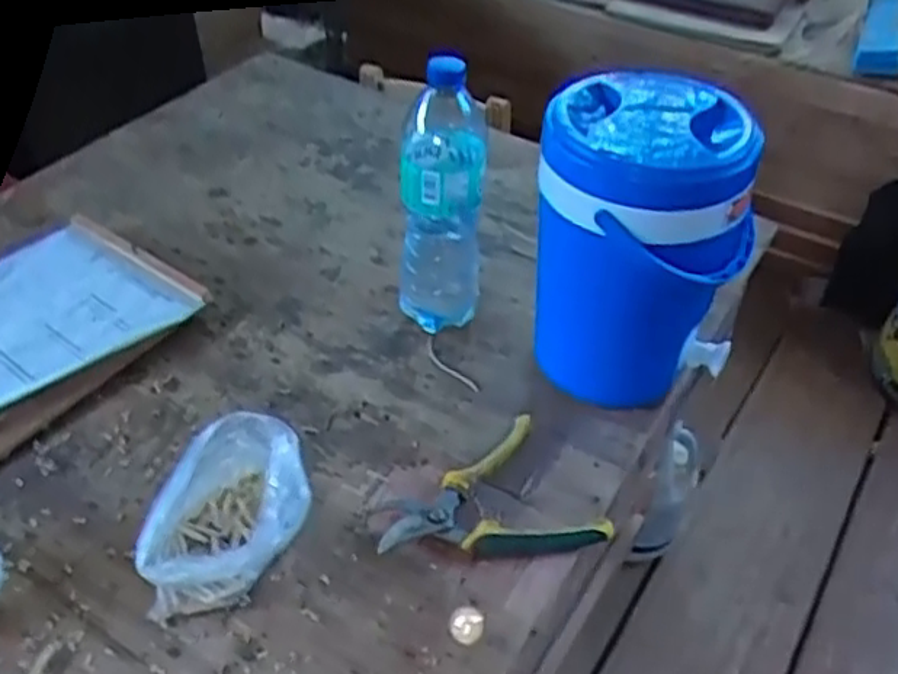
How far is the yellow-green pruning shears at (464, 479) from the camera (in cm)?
70.9
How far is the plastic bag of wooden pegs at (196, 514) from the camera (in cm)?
66.9
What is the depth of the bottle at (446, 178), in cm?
82.2
